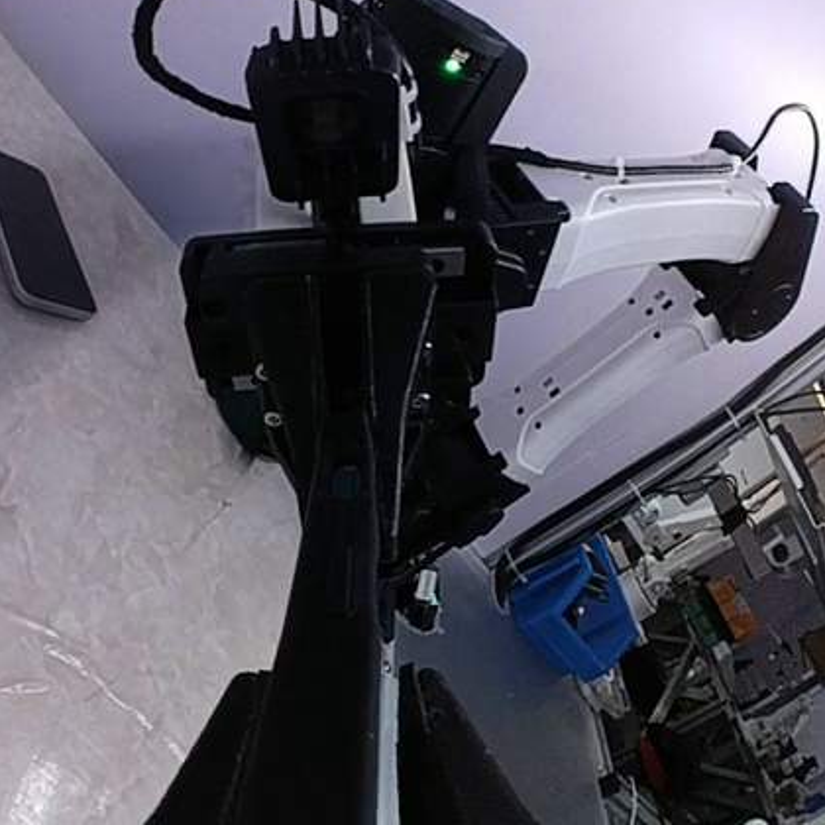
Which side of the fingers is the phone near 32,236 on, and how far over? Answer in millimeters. 197 mm left to line up with the phone near 32,236.
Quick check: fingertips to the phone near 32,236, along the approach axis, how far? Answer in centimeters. 36 cm forward.
